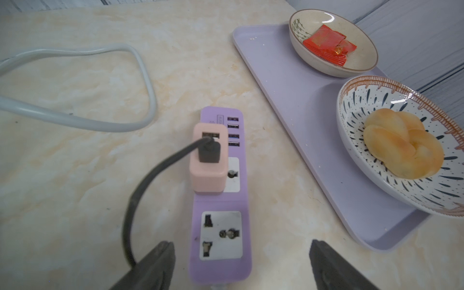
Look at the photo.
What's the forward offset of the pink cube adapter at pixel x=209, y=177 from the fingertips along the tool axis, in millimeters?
About 35 mm.
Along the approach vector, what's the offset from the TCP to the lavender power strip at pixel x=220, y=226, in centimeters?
3.3 cm forward.
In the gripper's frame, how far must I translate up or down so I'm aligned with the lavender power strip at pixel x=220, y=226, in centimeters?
You'd move 2.9 cm down.
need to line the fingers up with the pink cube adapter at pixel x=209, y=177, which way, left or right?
Left, that's it.
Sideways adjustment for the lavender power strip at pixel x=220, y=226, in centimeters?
Close to 1.2 cm to the left.
